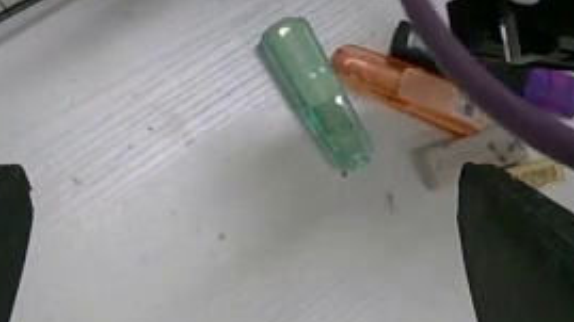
Measured across, the green highlighter at (x=291, y=47) comes to 1 inch.
The overall length of the green highlighter at (x=291, y=47) works out to 3 inches.
The camera is separated from the orange tube at (x=415, y=90) by 17 inches.
Going straight from the green highlighter at (x=291, y=47) to the orange tube at (x=415, y=90) covers 3 inches.
In this image, the depth of the green highlighter at (x=291, y=47) is roughly 17 inches.
